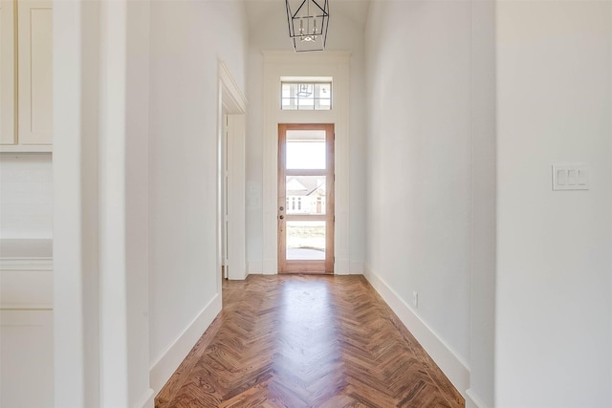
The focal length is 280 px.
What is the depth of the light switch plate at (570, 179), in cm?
124.6
